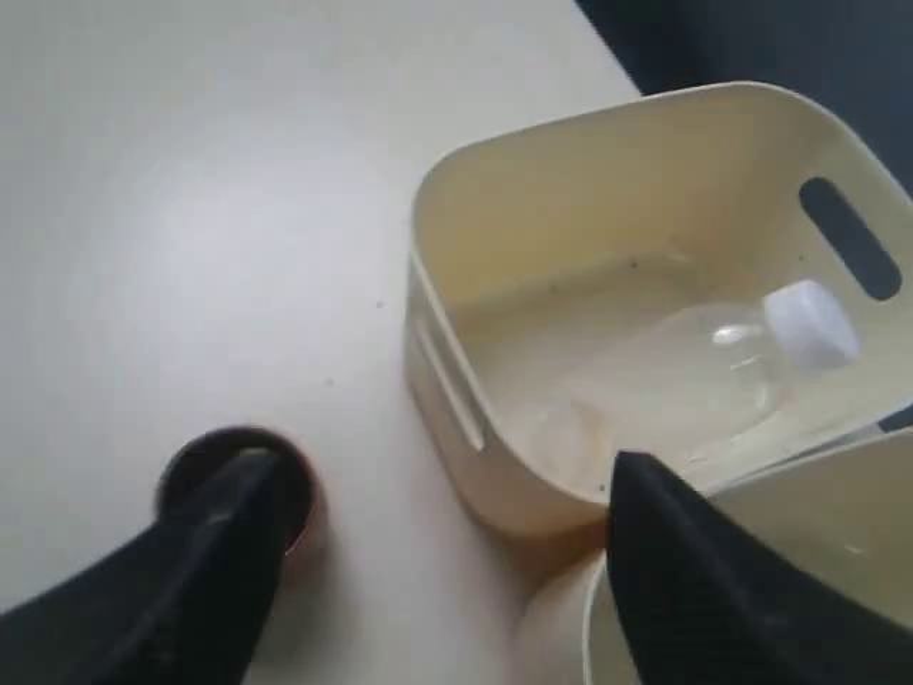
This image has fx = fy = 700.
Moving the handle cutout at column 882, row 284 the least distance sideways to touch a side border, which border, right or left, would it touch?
right
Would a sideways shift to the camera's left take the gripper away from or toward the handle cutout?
away from
